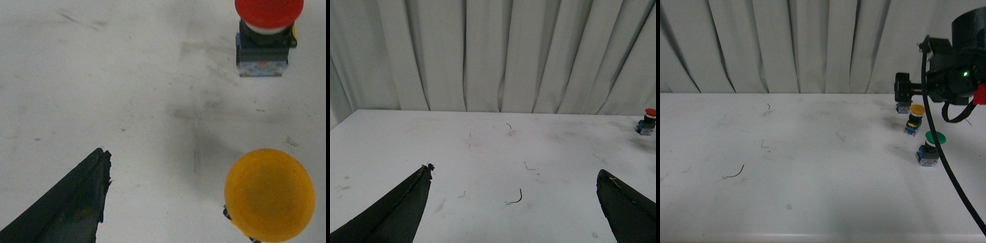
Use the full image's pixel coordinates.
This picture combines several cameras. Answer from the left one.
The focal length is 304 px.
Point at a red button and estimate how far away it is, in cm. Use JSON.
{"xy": [267, 21], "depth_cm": 16.4}
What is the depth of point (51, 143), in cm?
23.1
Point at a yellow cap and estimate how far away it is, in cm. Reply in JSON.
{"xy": [270, 195], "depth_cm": 12.7}
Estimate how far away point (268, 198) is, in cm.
12.6
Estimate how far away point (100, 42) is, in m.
0.264
